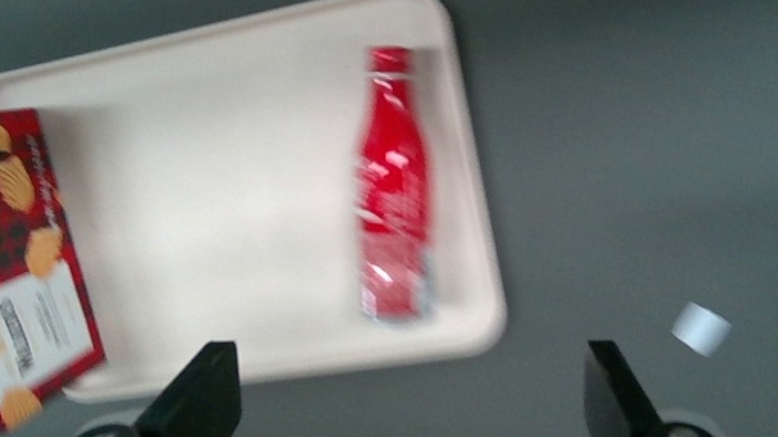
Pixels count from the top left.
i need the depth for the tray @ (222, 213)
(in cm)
approx. 45cm
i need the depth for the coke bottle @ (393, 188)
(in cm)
approx. 40cm
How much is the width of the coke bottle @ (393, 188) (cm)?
approx. 5cm
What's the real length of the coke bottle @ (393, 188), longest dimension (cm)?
approx. 19cm
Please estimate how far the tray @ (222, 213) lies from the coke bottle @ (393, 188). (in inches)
approx. 6in
